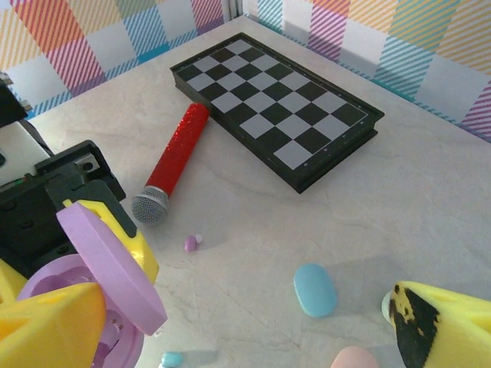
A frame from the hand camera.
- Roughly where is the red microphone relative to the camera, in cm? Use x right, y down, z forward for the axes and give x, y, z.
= (-9.8, -3.5, 45.5)
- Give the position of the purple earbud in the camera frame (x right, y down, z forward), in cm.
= (-6.7, 7.6, 39.5)
